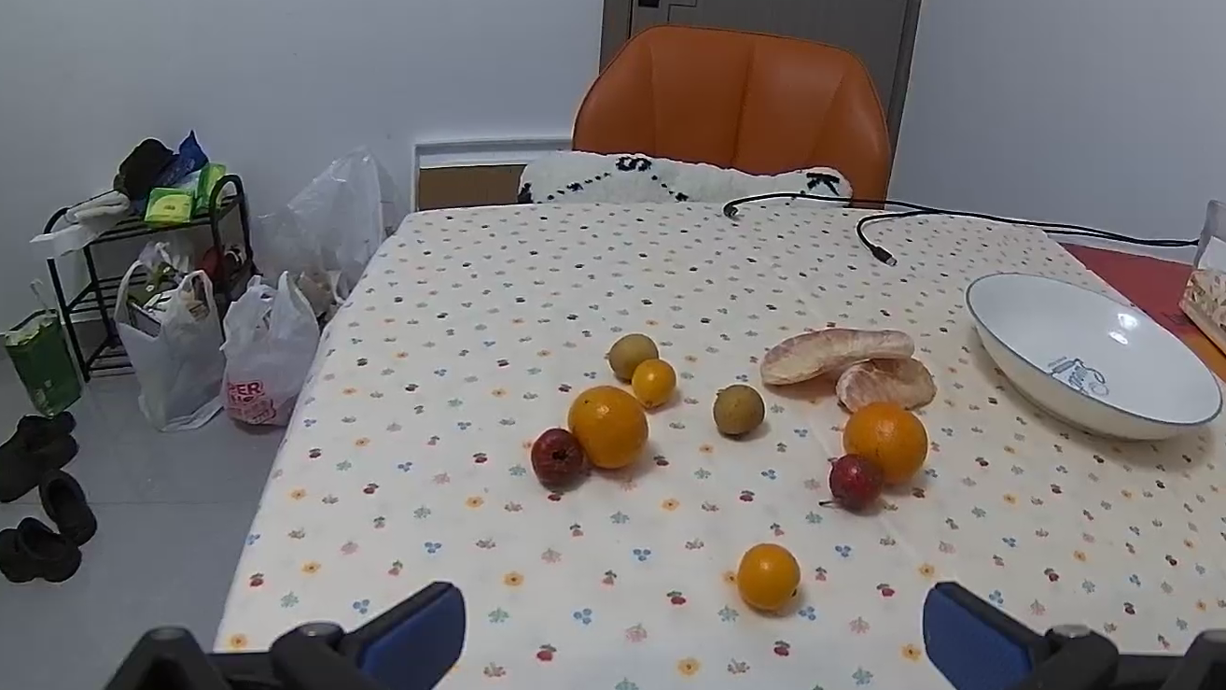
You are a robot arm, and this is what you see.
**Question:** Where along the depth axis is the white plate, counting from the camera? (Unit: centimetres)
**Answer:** Somewhere near 48.7 cm.

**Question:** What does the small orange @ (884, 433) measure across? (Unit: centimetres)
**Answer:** Around 4.3 cm across.

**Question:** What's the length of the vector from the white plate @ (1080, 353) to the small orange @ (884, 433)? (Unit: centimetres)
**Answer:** My estimate is 26.9 cm.

